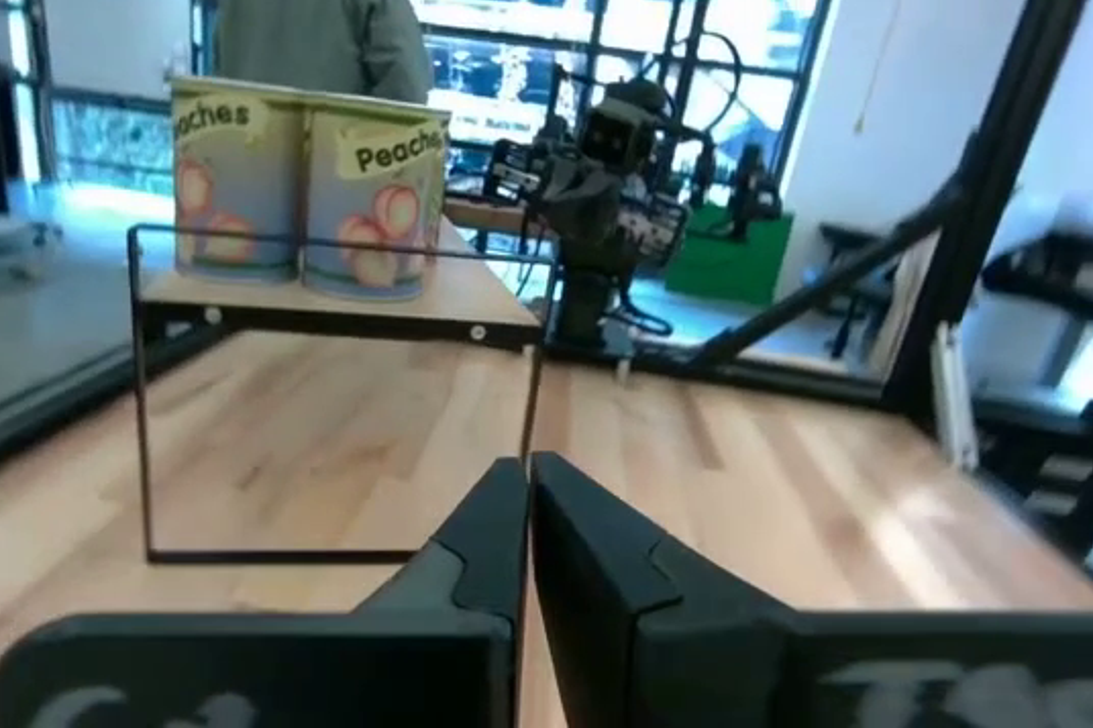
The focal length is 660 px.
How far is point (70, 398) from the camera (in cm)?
47.8
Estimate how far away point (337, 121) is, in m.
0.316
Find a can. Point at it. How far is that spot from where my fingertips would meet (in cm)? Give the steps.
Where the fingertips would meet: at (524, 483), depth ≈ 11.0 cm
Can: at (237, 119), depth ≈ 31.7 cm
Forward = object depth - fingertip depth = 31.7 - 11.0 = 20.7 cm
Right of the fingertips ≈ -11.9 cm
Down from the fingertips ≈ -13.9 cm
Total distance = √(forward² + right² + down²) = √(20.7² + (-11.9)² + (-13.9)²) = 27.6 cm
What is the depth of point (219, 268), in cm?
33.7
